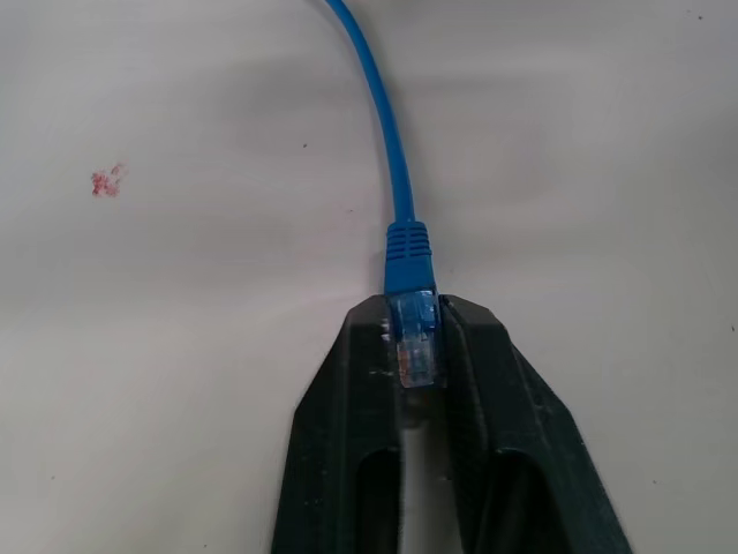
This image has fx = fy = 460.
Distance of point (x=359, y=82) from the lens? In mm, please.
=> 129 millimeters
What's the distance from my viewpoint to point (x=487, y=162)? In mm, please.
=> 117 millimeters
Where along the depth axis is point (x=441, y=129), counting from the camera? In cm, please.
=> 12.1 centimeters
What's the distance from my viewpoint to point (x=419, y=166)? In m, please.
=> 0.117 meters
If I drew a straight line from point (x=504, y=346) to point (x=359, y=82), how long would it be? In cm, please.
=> 9.1 centimeters
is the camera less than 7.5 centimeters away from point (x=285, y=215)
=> No
